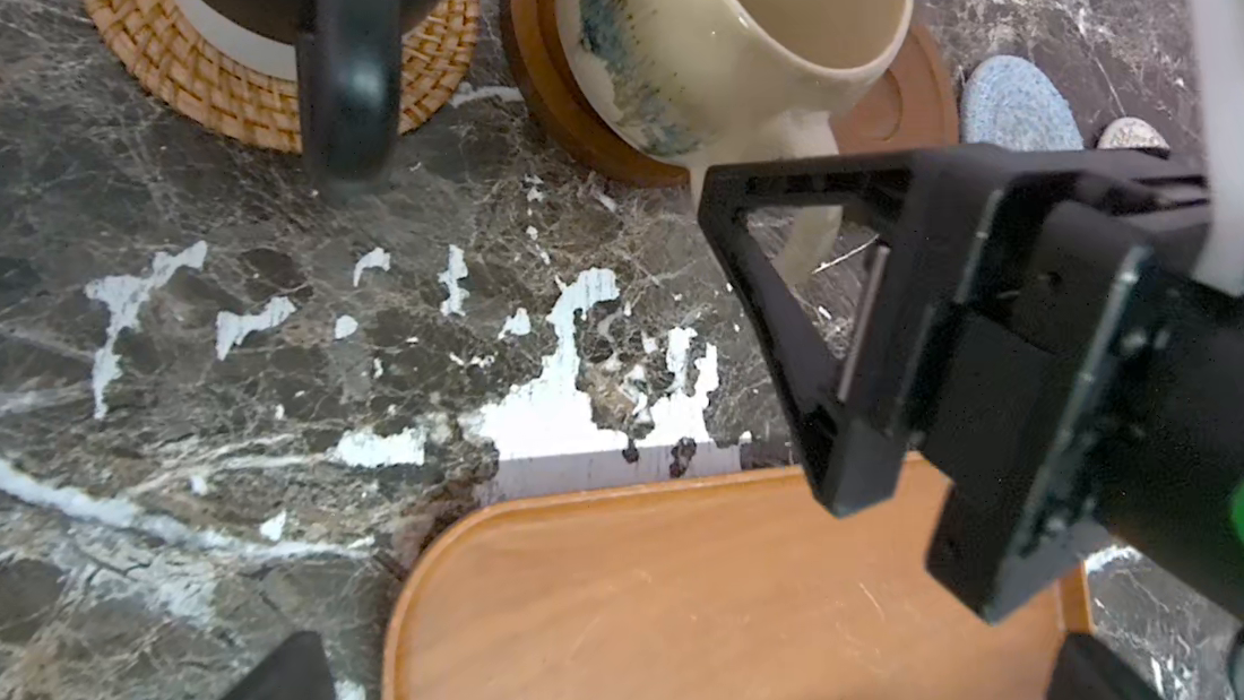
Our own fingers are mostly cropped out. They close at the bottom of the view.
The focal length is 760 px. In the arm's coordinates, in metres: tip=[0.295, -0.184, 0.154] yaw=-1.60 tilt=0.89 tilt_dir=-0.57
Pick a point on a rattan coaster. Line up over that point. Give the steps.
Rattan coaster: pixel (226, 94)
Where the gripper would land: (404, 568)
Offset right in the image: about -0.055 m
Offset up in the image: about 0.115 m
Image right, in the arm's axes = (cos(yaw), sin(yaw)) = (cos(-1.60), sin(-1.60)) = (-0.029, -1.000)
Image up, in the arm's axes = (-sin(yaw), cos(yaw)) = (1.000, -0.029)
Move = offset right * image right + offset up * image up = -0.055 * (-0.029, -1.000) + 0.115 * (1.000, -0.029) = (0.117, 0.052) m
Goal = tip + move = (0.295, -0.184) + (0.117, 0.052) = (0.412, -0.132) m
Length of the move = sqrt(0.117^2 + 0.052^2) = 0.128 m
Lined up to begin with (within 0.02 m)? 0.128 >= 0.02, so no
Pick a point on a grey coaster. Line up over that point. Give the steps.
Grey coaster: pixel (1018, 113)
Where the gripper would land: (404, 568)
Offset right in the image: about 0.300 m
Offset up in the image: about 0.191 m
Image right, in the arm's axes = (cos(yaw), sin(yaw)) = (cos(-1.60), sin(-1.60)) = (-0.029, -1.000)
Image up, in the arm's axes = (-sin(yaw), cos(yaw)) = (1.000, -0.029)
Move = offset right * image right + offset up * image up = 0.300 * (-0.029, -1.000) + 0.191 * (1.000, -0.029) = (0.182, -0.306) m
Goal = tip + move = (0.295, -0.184) + (0.182, -0.306) = (0.477, -0.490) m
Length of the move = sqrt(0.182^2 + (-0.306)^2) = 0.356 m
Lined up to begin with (within 0.02 m)? 0.356 >= 0.02, so no
